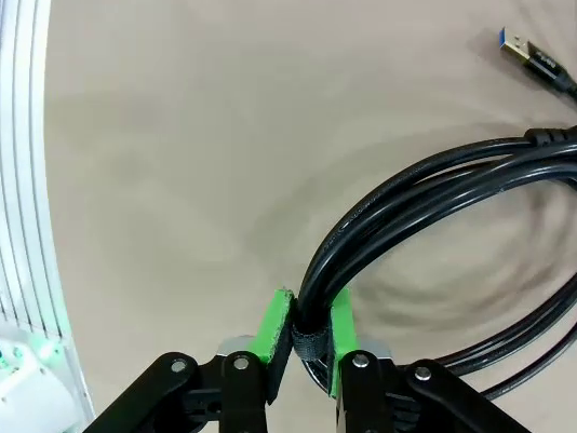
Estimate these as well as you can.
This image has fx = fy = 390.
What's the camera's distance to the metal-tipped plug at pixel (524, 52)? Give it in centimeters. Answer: 12.0 centimeters or so.
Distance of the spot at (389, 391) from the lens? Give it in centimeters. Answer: 9.2 centimeters or so.
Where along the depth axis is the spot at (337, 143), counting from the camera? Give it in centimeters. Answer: Its depth is about 15.1 centimeters.
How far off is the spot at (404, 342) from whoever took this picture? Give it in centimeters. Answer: It's 17.3 centimeters away.
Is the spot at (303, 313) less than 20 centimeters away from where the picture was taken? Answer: yep
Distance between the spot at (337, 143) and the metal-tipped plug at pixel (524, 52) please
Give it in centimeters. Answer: 8.4 centimeters or so.
